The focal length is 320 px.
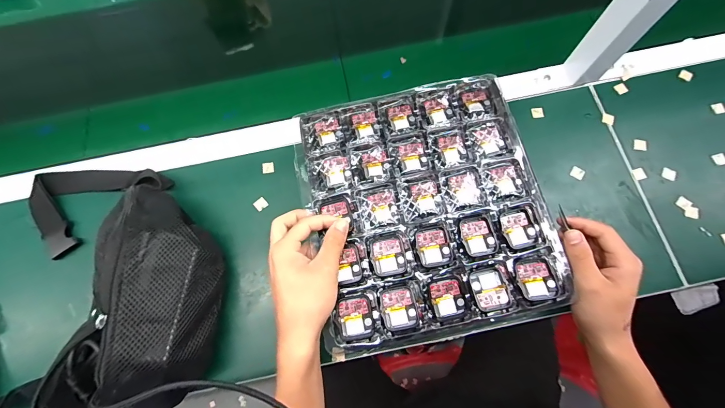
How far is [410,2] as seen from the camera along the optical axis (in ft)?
2.94

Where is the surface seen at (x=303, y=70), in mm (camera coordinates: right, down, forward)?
(-94, -211, 511)

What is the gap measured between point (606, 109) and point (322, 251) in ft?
1.52

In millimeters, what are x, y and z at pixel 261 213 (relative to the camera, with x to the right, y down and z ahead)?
(-140, 13, 445)

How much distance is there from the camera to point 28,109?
69.97 inches

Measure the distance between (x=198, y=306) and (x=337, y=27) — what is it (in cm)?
94.4

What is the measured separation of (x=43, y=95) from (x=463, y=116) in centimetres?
236.9

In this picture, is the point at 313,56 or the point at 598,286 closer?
the point at 598,286

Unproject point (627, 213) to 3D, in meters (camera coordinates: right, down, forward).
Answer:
(0.349, 0.013, 0.424)

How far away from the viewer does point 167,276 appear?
349mm

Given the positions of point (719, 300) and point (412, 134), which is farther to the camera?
point (719, 300)

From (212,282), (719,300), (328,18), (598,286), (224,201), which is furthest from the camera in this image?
(328,18)

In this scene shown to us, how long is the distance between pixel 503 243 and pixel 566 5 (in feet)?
4.15

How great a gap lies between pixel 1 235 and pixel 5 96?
6.459 feet

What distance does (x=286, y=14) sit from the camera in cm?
102.4

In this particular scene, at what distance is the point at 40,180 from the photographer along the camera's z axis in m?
0.45

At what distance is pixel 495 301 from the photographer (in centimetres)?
33.4

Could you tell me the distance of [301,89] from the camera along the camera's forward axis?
20.31 inches

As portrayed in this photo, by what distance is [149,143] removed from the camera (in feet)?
1.59

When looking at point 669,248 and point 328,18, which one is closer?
point 669,248

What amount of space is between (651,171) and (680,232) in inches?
3.45

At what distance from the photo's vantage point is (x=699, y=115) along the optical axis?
477 mm

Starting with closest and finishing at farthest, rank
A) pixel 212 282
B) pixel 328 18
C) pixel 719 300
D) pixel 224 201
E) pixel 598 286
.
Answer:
pixel 598 286, pixel 212 282, pixel 224 201, pixel 719 300, pixel 328 18
